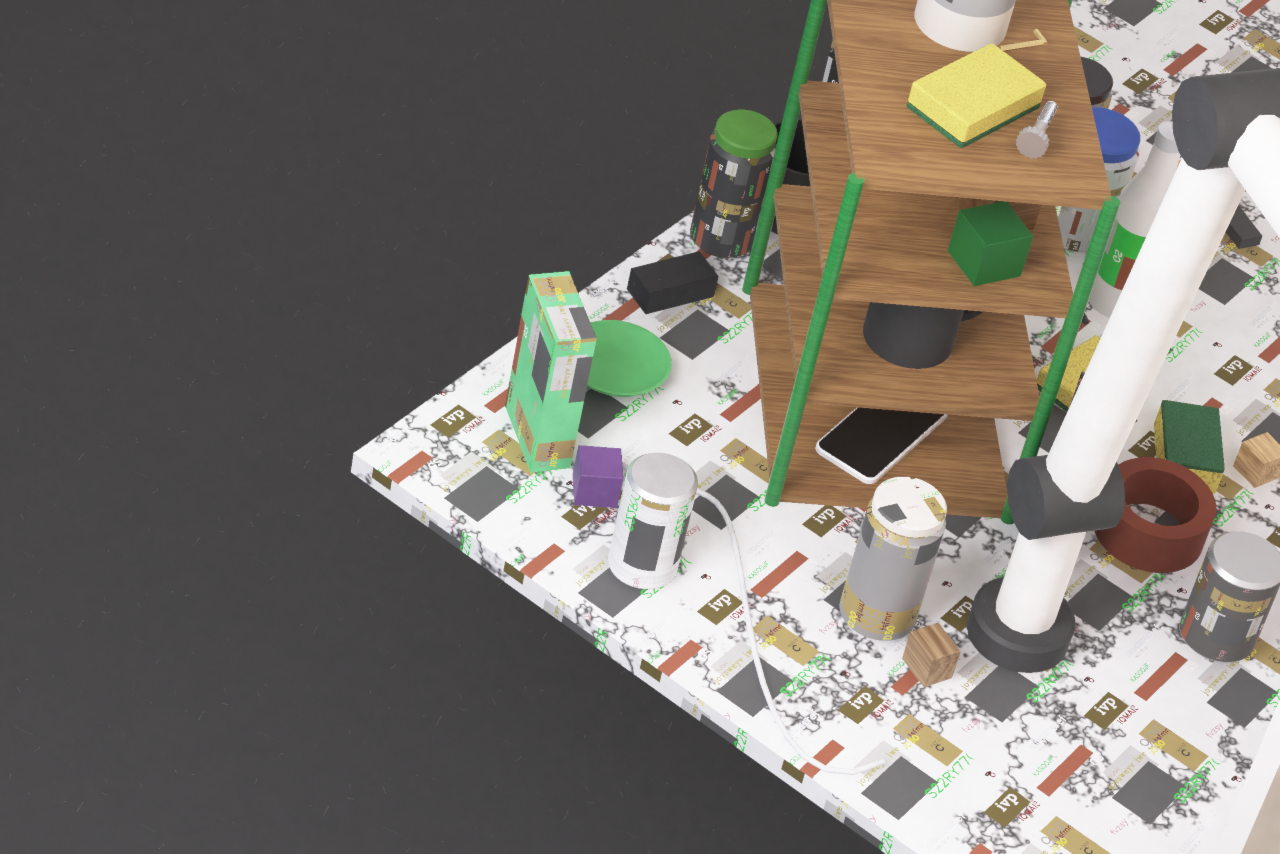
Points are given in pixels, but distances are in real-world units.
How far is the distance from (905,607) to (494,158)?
1.582 metres

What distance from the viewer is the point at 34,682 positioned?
3.953m

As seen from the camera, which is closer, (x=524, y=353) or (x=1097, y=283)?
(x=524, y=353)

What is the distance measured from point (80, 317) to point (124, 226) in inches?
7.09

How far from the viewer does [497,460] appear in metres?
3.416

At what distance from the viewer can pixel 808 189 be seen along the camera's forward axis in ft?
11.653

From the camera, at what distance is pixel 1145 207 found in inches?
142.05

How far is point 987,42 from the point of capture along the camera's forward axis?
3311mm

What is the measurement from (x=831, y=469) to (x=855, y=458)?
0.026 m

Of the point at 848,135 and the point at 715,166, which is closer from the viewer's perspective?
the point at 848,135

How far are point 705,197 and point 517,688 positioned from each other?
710mm

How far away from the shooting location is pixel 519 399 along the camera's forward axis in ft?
11.222

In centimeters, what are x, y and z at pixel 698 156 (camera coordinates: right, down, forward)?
(7.8, -36.3, 478.9)

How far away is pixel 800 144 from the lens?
372.2 centimetres

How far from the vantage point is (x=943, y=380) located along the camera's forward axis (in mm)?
3381

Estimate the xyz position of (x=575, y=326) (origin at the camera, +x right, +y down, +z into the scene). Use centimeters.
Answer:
(-6.0, -9.3, 331.0)

